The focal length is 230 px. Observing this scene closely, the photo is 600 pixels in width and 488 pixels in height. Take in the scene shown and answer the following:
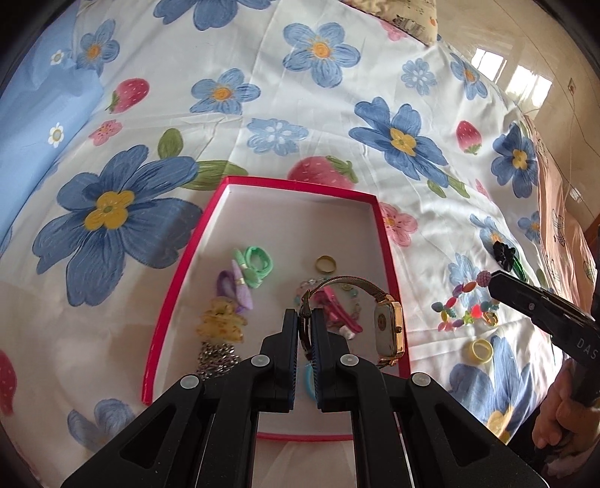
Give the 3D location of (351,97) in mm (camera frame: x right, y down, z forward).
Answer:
(110, -367, 434)

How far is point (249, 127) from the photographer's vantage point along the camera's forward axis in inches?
14.34

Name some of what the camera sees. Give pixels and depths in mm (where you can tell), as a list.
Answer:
- yellow ring (481, 351)
- gold wristwatch (390, 330): 112 mm
- purple bow (234, 287): 205 mm
- pink clip (338, 312): 209 mm
- gold ring (325, 264)
- red-rimmed box (299, 187): 306 mm

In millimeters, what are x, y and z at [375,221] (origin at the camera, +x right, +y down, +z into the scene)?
(93, -46, 291)

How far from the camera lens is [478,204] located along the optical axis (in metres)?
0.470

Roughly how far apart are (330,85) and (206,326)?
0.511 m

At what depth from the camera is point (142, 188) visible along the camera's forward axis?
260mm

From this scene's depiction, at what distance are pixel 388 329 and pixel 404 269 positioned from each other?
182mm

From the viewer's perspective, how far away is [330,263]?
0.257 metres

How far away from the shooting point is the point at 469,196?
0.468 meters

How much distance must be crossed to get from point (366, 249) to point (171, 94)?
0.499 meters

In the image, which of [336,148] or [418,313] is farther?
[336,148]

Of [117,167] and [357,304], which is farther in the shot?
[117,167]

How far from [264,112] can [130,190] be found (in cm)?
29.6

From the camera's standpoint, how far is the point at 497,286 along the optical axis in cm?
12.7

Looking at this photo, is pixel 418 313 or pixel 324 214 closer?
pixel 418 313

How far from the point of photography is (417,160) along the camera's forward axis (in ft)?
1.544

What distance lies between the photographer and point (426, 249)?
309 mm
